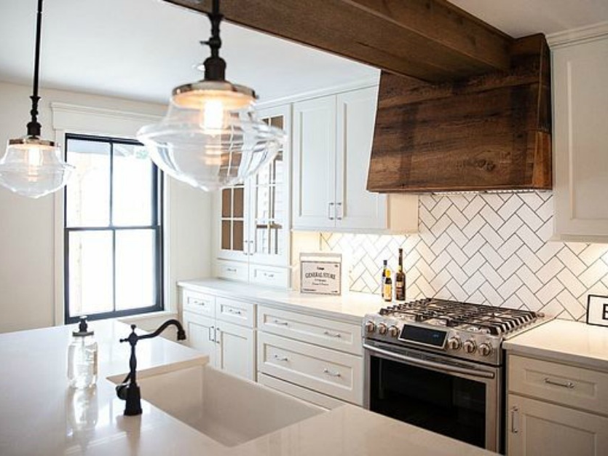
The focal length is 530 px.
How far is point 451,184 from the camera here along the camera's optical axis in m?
2.88

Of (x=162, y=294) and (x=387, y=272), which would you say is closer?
(x=387, y=272)

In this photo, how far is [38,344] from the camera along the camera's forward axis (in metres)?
2.56

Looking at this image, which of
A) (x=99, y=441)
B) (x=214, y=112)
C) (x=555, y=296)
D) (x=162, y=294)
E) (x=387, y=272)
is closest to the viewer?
(x=214, y=112)

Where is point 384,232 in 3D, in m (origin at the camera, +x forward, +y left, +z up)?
(3.39, -0.52, -0.03)

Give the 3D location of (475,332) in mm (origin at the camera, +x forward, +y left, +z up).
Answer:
(2524, -824, -501)

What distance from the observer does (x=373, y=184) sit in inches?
128

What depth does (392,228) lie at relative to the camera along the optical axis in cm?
338

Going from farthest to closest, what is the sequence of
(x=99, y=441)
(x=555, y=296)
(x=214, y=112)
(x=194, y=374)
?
(x=555, y=296) → (x=194, y=374) → (x=99, y=441) → (x=214, y=112)

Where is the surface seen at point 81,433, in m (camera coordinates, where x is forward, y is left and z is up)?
(1.54, 0.65, -0.59)

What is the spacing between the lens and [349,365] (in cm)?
320

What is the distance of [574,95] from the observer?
263 centimetres

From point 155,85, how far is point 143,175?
99cm

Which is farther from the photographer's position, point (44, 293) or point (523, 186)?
point (44, 293)

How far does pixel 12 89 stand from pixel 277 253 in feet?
7.34

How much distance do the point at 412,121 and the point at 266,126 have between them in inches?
78.1

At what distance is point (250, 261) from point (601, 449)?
2.87 metres

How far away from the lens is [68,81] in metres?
3.73

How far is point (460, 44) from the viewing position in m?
2.34

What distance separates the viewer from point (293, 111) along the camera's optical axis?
4.01 meters

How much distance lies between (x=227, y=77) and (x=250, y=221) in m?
1.30

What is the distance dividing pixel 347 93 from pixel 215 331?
2109mm

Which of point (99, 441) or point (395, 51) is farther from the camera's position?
point (395, 51)
